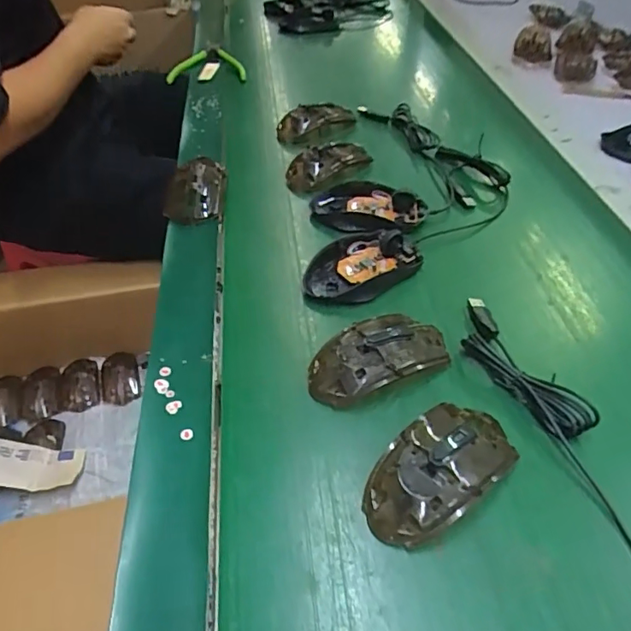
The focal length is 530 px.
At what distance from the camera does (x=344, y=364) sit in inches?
14.44

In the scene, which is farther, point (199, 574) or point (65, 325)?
point (65, 325)

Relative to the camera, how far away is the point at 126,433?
0.785 metres

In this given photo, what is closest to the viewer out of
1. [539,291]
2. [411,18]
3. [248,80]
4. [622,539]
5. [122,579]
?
[122,579]

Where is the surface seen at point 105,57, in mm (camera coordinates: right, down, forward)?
(-343, -421, 868)

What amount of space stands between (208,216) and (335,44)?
614 mm

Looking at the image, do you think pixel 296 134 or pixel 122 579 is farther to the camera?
pixel 296 134

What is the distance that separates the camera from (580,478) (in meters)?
0.337

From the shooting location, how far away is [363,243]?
19.53 inches

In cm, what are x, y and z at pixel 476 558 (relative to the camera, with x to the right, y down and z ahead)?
(8.9, 13.5, 29.1)

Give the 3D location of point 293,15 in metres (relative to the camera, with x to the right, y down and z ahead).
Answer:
(-0.042, -0.572, 1.024)

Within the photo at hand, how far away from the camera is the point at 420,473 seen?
1.010 feet

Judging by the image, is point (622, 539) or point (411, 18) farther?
point (411, 18)

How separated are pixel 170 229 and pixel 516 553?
0.412 metres

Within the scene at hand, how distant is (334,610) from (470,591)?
0.240ft

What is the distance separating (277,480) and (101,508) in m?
0.343

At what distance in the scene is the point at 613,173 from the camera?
60.8 cm

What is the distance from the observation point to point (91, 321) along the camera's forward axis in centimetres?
85.8

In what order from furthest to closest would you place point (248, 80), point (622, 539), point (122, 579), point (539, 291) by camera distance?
1. point (248, 80)
2. point (539, 291)
3. point (622, 539)
4. point (122, 579)

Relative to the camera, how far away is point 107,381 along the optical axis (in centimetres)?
86.3

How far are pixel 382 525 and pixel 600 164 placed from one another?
53.1cm

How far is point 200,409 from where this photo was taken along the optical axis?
0.366 metres

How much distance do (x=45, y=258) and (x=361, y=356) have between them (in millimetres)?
838
